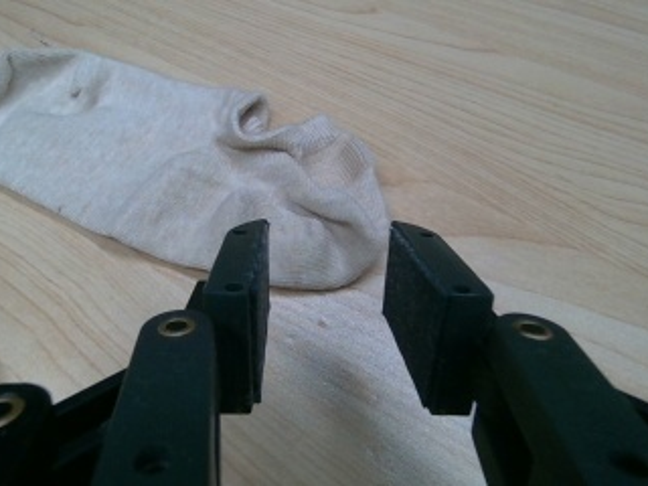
What depth would a depth sensor at the camera report for the point at <464, 27>?
A: 45.6 cm
B: 32.3 cm
C: 16.2 cm
D: 22.9 cm
Answer: D
How far away from the viewer does the point at <272, 88> sit?
A: 13.0 cm
B: 29.0 cm
C: 8.7 cm
D: 19.4 cm
Answer: D
Is it the point at <365, 412> or the point at <377, 183> that's closer to the camera?
A: the point at <365, 412>
B: the point at <377, 183>
Answer: A
Check whether the distance from the camera to the point at <369, 420> exceeds 20 cm.
A: Yes
B: No
Answer: B
